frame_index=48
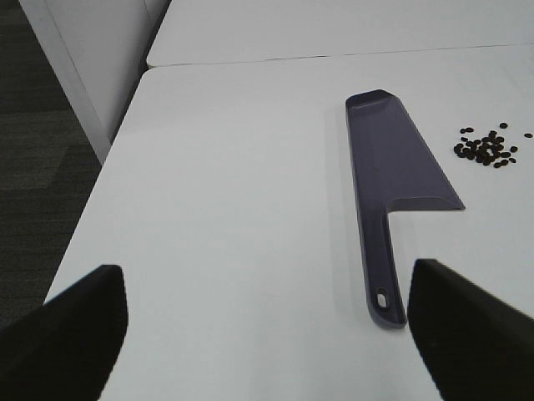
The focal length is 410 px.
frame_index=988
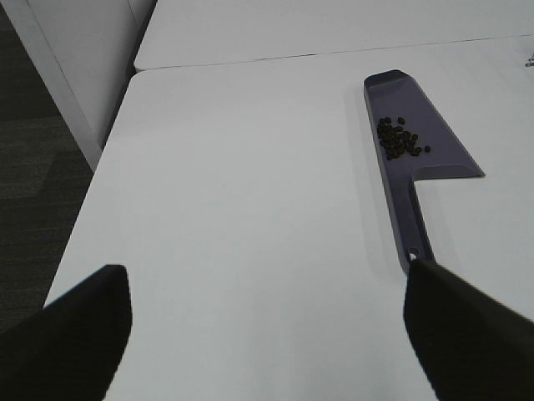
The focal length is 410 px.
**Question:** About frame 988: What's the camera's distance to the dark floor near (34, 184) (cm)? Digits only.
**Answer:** 140.0

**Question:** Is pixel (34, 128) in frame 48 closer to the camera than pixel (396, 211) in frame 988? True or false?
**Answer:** false

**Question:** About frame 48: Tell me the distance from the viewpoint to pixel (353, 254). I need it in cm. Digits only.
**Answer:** 41.5

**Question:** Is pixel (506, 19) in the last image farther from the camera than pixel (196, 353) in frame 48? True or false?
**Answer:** true

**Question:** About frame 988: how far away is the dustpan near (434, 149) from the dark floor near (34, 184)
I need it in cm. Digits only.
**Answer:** 133.5

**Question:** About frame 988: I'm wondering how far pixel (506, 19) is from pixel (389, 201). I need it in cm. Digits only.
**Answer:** 46.4

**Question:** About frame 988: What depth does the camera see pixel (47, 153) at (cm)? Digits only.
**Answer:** 149.9

